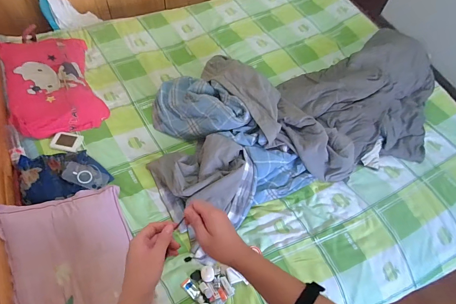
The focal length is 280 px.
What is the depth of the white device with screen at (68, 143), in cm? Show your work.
Edges: (50, 140), (83, 143)
True size ≈ 14.3 cm
Apparent size = √((83 - 50)² + (143 - 140)²) = 33 px
Distance from the camera = focal length · true size / apparent size = 280 · 14.3 / 33 = 121.3 cm
